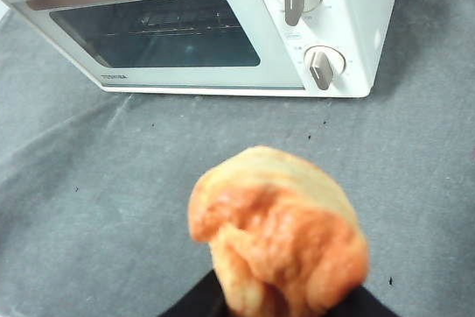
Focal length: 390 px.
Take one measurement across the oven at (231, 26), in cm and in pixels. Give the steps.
True size ~ 37.9 cm
Opposite edges: (34, 26), (387, 26)
Apparent size = 387 - 34 = 353 px
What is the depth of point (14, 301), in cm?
43.6
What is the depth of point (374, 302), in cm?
8.6
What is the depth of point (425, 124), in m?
0.367
